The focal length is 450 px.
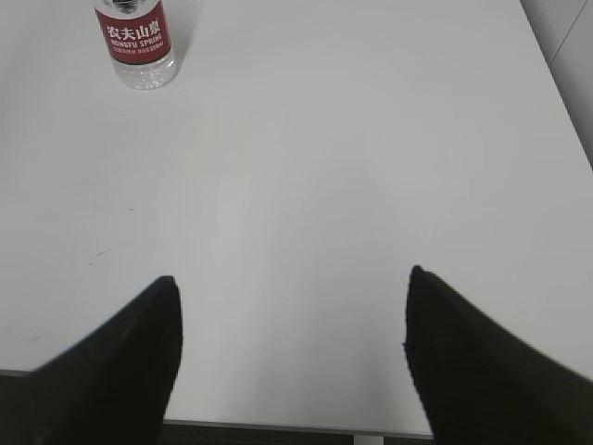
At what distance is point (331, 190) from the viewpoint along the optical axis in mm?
414

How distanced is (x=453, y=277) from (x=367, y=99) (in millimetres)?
215

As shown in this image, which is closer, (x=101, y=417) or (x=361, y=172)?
(x=101, y=417)

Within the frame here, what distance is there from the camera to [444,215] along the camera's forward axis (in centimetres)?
40.3

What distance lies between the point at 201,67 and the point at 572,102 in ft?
1.401

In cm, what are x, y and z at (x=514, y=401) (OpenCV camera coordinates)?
(3.4, 3.1, 7.3)

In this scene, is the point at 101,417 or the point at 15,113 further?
the point at 15,113

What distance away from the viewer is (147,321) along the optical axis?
9.5 centimetres

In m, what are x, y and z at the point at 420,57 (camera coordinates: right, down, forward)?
(0.142, -0.173, 0.533)

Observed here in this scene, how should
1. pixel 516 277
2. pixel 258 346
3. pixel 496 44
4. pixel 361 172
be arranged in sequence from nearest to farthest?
pixel 258 346 < pixel 516 277 < pixel 361 172 < pixel 496 44

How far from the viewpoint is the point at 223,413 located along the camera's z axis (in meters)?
0.303

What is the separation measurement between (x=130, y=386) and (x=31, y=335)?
0.297m

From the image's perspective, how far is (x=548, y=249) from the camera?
0.387 m

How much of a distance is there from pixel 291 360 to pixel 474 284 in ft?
0.521

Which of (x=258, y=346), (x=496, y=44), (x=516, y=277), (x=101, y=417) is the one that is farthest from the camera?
(x=496, y=44)

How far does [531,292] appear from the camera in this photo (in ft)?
1.191

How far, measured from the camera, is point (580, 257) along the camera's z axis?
383mm

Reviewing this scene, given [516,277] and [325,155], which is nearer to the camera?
[516,277]

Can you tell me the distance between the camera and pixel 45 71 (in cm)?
49.1

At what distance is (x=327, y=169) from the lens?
1.406ft

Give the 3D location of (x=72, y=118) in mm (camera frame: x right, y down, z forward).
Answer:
(-223, -87, 453)

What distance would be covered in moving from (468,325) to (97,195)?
0.376 metres

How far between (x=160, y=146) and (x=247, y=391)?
24.3 cm
